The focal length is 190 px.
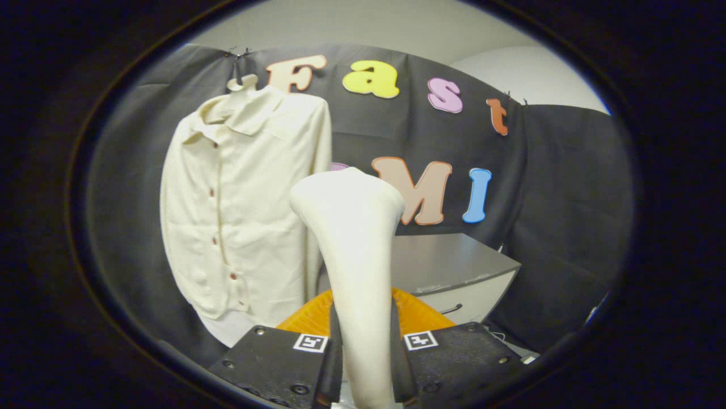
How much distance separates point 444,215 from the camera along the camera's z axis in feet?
2.579

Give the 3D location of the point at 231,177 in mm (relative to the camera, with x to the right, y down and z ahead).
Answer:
(-234, -68, 250)

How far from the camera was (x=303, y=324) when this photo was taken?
8.1 cm

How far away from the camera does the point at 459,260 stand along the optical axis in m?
0.433

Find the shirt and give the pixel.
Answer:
(244, 204)

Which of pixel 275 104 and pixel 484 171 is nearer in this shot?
pixel 275 104

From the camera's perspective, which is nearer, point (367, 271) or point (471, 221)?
point (367, 271)

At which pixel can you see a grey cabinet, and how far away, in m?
(459, 273), 0.366 m

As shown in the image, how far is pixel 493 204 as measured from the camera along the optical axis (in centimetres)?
82.0

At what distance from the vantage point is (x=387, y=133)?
2.103ft

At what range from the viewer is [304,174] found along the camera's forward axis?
0.281 m

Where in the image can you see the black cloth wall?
(566, 216)

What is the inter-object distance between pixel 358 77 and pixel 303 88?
0.735ft

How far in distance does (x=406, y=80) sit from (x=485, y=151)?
527mm

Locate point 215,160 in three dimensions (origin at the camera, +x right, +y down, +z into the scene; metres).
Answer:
(-0.274, -0.107, 0.238)

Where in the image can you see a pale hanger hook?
(246, 83)

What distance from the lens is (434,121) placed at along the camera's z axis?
0.660 m

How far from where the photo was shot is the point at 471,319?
38.5 cm

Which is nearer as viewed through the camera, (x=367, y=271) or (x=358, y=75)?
(x=367, y=271)

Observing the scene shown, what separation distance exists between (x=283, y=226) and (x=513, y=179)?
109.1cm

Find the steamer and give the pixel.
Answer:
(354, 238)

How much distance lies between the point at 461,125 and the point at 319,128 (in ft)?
2.303
